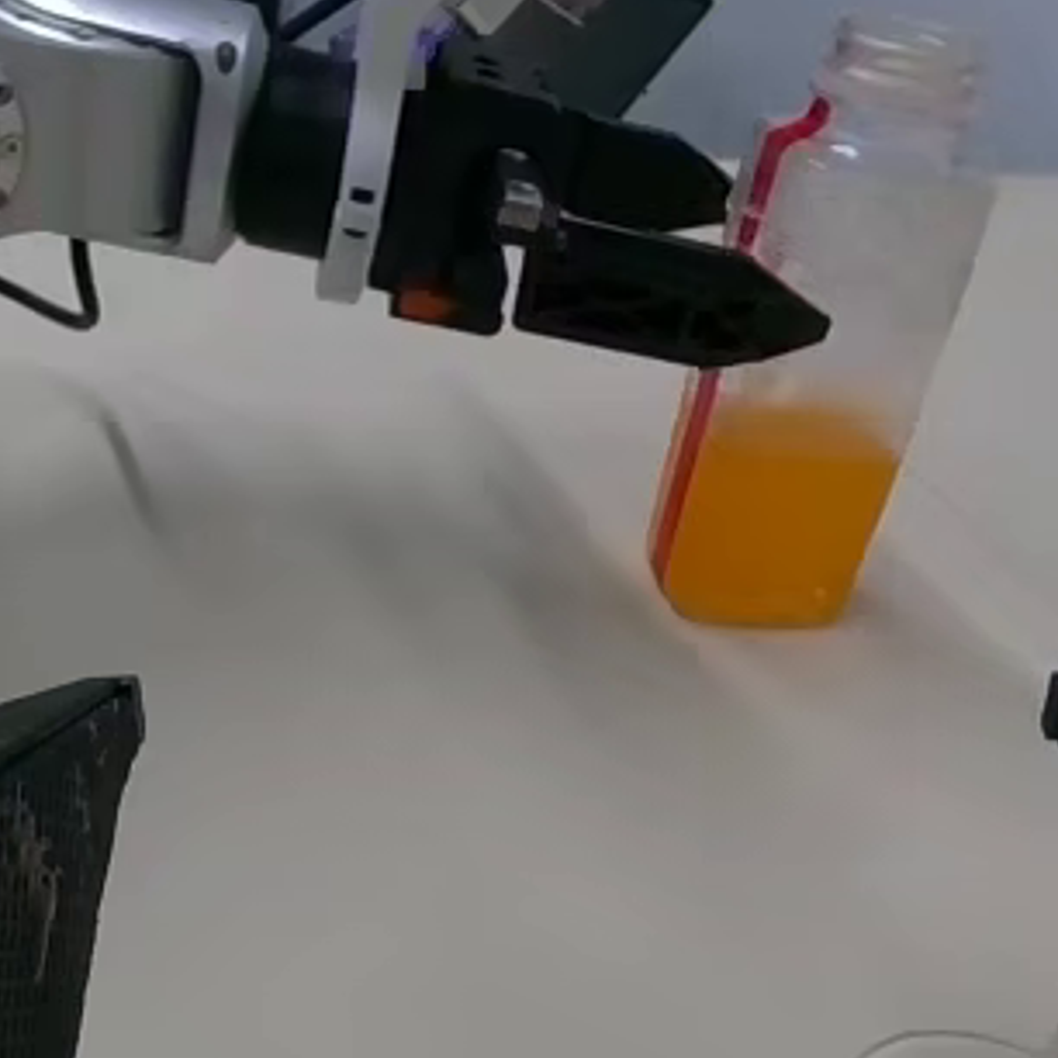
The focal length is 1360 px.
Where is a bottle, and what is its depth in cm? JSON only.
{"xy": [859, 205], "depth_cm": 31.8}
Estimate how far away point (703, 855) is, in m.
0.308
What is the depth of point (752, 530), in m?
0.370
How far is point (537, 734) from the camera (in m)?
0.334
